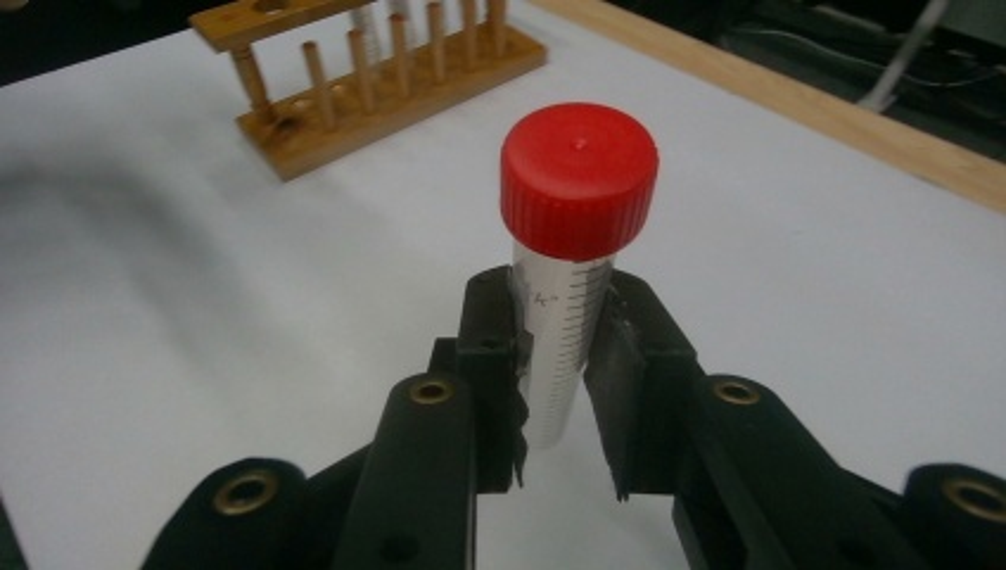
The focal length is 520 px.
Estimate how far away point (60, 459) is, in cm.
22.2
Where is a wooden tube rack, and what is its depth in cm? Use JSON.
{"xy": [304, 129], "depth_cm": 35.0}
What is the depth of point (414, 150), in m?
0.360
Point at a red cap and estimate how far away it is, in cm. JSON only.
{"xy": [577, 167], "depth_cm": 5.9}
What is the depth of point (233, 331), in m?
0.266
